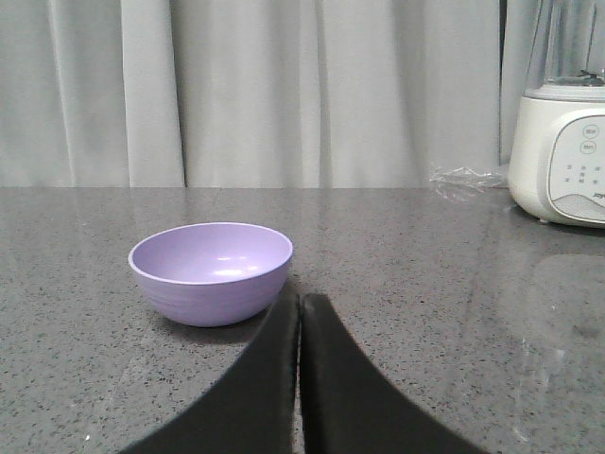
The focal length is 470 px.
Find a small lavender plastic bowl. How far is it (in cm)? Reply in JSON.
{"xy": [206, 274], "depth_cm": 43.9}
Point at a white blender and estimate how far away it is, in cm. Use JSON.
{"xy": [558, 158], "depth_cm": 58.6}
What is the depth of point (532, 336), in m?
0.380
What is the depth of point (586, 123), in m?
0.565
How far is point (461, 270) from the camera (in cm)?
50.0
